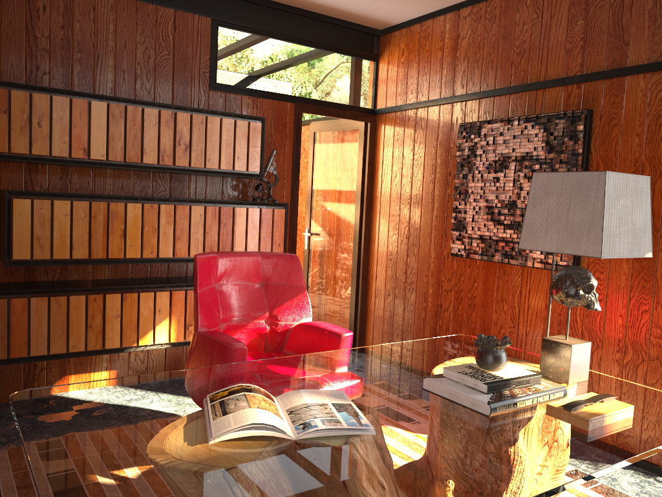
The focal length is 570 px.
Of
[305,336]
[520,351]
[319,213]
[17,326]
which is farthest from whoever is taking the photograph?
[319,213]

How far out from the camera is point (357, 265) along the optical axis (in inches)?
184

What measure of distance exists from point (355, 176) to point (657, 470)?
113 inches

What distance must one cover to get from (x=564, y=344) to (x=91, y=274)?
2694mm

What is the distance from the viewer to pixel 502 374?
1.84m

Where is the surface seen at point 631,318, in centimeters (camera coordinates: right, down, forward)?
(150, 35, 287)

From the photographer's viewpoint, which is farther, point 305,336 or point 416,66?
point 416,66

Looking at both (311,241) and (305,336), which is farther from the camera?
(311,241)

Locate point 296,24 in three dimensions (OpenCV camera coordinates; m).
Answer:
(-0.25, -1.59, 4.07)

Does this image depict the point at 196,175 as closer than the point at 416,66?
Yes

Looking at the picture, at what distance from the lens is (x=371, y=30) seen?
4.41 meters

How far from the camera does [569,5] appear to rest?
124 inches

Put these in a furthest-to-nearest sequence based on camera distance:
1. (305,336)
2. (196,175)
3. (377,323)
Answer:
(377,323) → (196,175) → (305,336)

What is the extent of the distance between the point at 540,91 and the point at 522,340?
145cm

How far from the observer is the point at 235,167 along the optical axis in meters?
3.57

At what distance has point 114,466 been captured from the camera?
124 cm

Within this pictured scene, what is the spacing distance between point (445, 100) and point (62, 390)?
3.06m

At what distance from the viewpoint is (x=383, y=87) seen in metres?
4.47

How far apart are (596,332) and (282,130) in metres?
2.41

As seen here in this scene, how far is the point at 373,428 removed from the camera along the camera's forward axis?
1.48 metres

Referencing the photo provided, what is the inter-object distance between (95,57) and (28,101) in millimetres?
604

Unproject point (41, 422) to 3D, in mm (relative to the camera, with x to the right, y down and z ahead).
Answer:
(-733, 440, 1449)

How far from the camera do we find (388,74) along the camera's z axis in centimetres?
441
